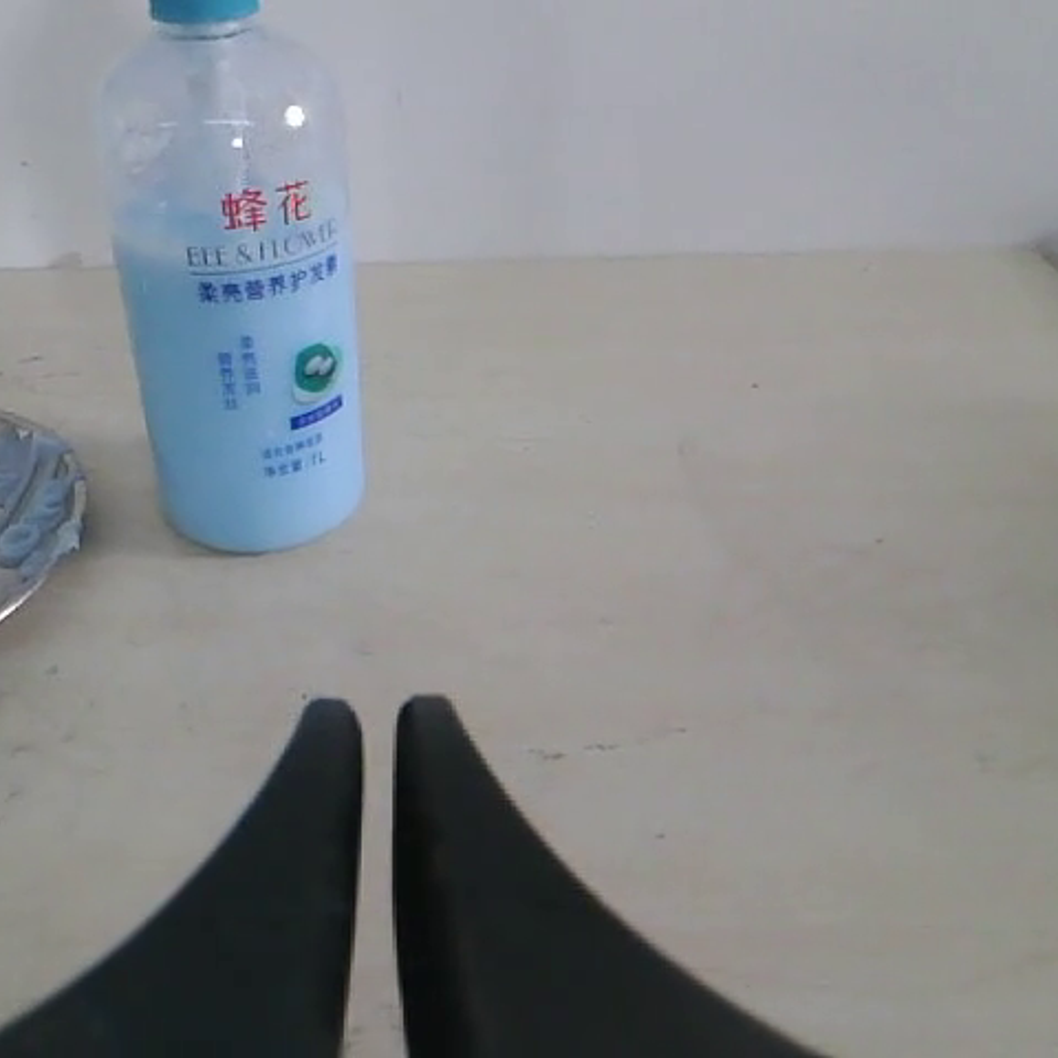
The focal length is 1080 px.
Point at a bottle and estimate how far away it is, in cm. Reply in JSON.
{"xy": [219, 115], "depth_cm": 34.8}
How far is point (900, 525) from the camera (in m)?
0.44
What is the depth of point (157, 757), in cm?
35.3
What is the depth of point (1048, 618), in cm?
39.0
